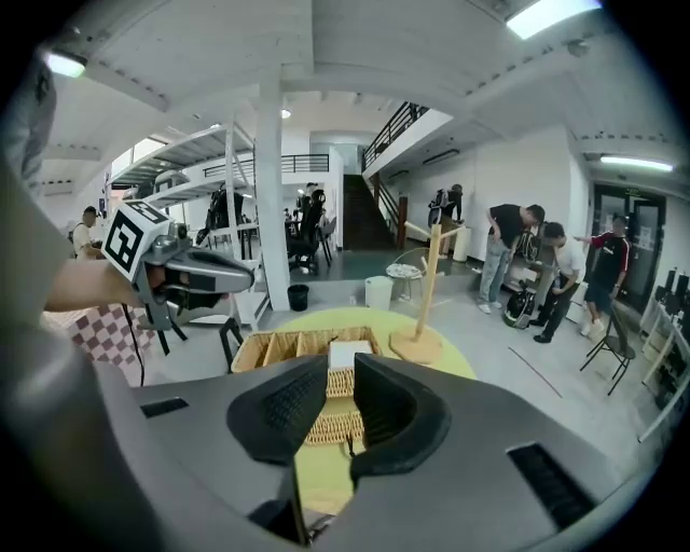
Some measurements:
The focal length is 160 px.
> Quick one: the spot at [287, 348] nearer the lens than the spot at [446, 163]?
yes
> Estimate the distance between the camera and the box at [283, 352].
15 in
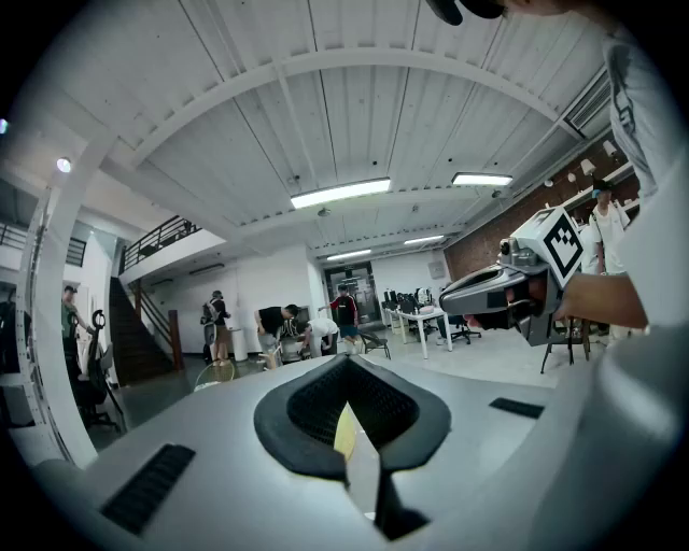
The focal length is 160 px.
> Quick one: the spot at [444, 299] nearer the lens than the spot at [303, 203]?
yes
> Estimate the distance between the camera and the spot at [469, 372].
64 in
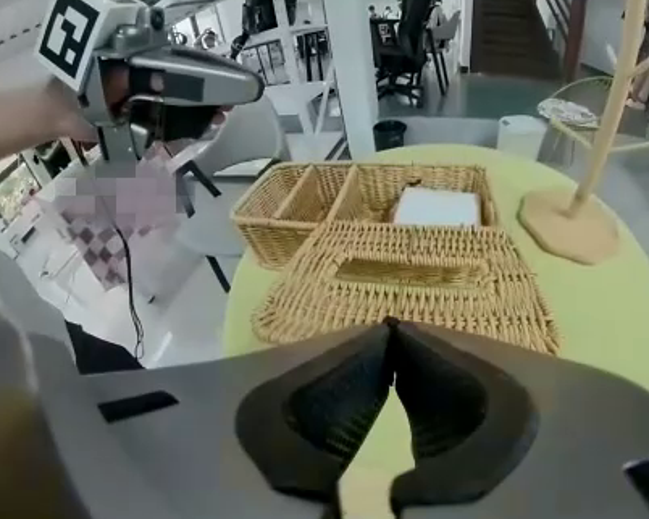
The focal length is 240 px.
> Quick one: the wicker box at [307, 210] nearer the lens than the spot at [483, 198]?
no
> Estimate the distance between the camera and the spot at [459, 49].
79 in
